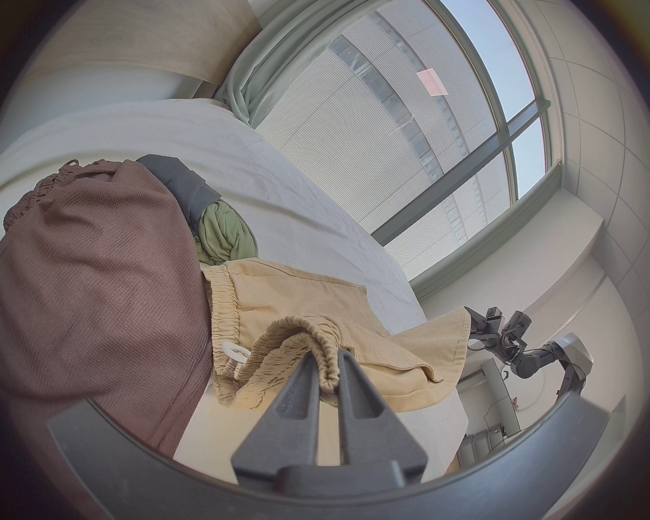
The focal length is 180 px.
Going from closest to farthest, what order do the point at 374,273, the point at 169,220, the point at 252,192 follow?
the point at 169,220
the point at 252,192
the point at 374,273

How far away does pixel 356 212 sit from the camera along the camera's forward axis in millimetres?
1428

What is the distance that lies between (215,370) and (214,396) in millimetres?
36

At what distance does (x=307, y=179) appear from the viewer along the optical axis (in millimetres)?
984

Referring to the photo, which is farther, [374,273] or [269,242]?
[374,273]

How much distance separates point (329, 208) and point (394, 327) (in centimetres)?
66.6

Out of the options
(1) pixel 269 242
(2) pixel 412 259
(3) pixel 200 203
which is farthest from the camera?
(2) pixel 412 259

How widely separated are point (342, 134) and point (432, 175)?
2.776 ft

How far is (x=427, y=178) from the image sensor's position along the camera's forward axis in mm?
1280

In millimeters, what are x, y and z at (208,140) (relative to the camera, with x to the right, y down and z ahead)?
(-336, -347, 387)

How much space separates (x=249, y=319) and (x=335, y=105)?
4.089 feet

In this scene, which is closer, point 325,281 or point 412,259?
point 325,281

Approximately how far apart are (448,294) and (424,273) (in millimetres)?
480

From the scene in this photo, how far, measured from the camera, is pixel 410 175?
1.255 m

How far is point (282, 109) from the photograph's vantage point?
84.0 centimetres

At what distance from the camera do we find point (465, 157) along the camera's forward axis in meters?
1.145

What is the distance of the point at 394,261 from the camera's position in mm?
1556

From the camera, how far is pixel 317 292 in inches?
14.36

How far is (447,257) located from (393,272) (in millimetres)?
951

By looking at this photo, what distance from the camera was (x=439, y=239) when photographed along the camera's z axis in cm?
161.2

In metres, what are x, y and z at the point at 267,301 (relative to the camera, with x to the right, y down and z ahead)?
(-0.073, 0.053, 0.217)

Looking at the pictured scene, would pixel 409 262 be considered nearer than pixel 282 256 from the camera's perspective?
No

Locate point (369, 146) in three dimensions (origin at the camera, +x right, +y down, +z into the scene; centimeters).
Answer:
(31.3, -79.9, 107.5)
